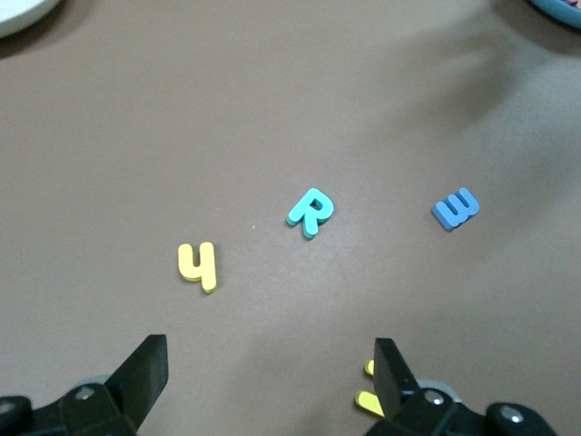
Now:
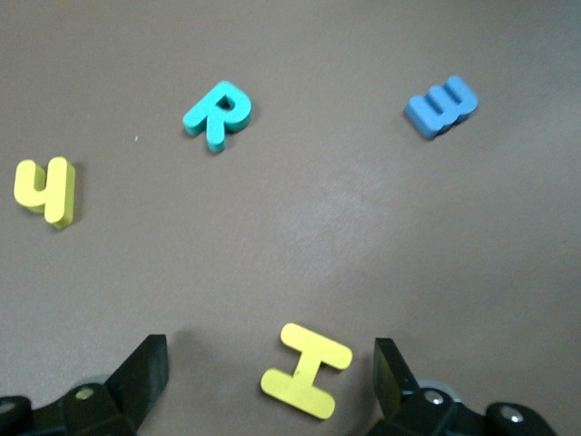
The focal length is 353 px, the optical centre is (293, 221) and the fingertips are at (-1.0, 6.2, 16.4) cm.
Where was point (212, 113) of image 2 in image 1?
[308, 211]
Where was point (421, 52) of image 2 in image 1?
[440, 169]
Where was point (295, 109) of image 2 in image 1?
[360, 209]
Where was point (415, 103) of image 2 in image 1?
[438, 206]
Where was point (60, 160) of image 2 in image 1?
[208, 244]
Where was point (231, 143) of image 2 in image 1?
[319, 232]
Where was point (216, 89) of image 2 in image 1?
[309, 194]
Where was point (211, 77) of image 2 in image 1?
[305, 185]
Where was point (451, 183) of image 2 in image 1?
[464, 261]
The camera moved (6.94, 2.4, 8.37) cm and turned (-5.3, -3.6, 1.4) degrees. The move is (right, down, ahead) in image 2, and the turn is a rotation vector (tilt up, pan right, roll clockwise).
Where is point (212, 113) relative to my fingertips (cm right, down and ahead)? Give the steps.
Same point in image 1: (308, 211)
Lens distortion: small
With the camera's turn undone = (308, 211) rotated by (5.3, 3.6, -1.4) degrees = (330, 177)
Shift in x = 330 - 212 = 118 px
Pixels from centre = 330 - 293 = 37 px
Depth = (focal length * move right - pixels from centre * move ahead) / shift = (353 * 6.94 - 37 * 8.37) / 118 = (2449.82 - 309.69) / 118 = 2140.13 / 118 = 18.1 cm
Right of the camera = (x - centre x) * depth / focal length = (212 - 293) * 18.1 / 353 = -4.2 cm
Down from the camera = (y - centre y) * depth / focal length = (113 - 221) * 18.1 / 353 = -5.5 cm
Offset = (right, down, depth) - fingertips = (-4.2, -5.5, 18.1) - (-1.0, 6.2, 16.4) = (-3.2, -11.7, 1.7) cm
Between the fingers? no
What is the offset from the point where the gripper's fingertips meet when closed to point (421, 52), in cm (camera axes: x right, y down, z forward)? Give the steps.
Same point in image 1: (440, 169)
Lens distortion: small
With the camera's turn undone = (440, 169) rotated by (5.3, 3.6, -1.4) degrees = (468, 129)
Shift in y = 129 - 52 = 77 px
Pixels from centre = 129 - 221 = -92 px
Depth = (focal length * move down - pixels from centre * move ahead) / shift = (353 * 2.4 - (-92) * 8.37) / 77 = (847.2 - (-770.04)) / 77 = 1617.24 / 77 = 21.0 cm
Right of the camera ≈ 7.7 cm
Down from the camera ≈ -10.2 cm
Offset = (right, down, depth) - fingertips = (7.7, -10.2, 21.0) - (-1.0, 6.2, 16.4) = (8.7, -16.4, 4.6) cm
Between the fingers? no
